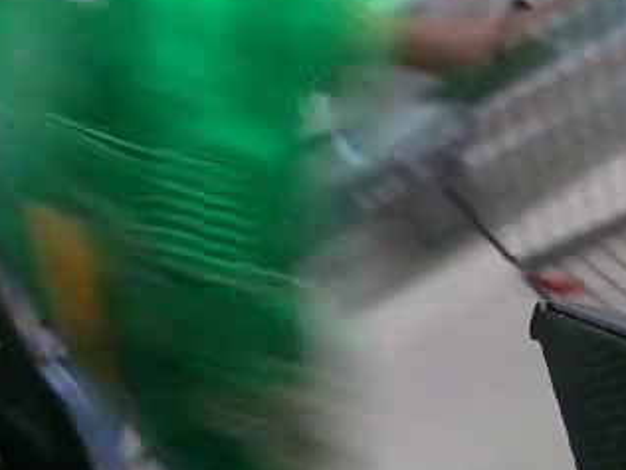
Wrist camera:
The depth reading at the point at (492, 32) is 95 centimeters.
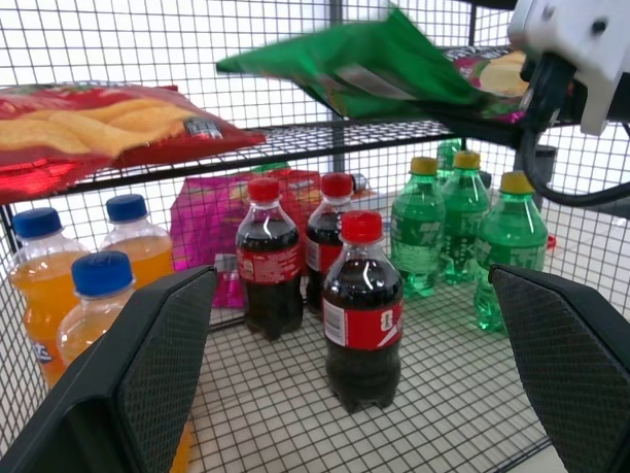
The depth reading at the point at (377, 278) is 28 centimeters.
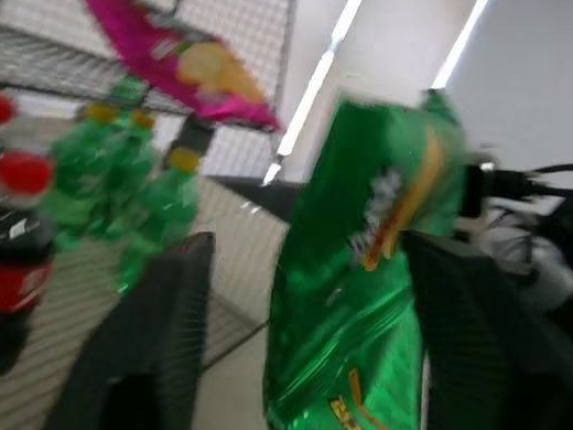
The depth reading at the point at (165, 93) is 34 centimeters.
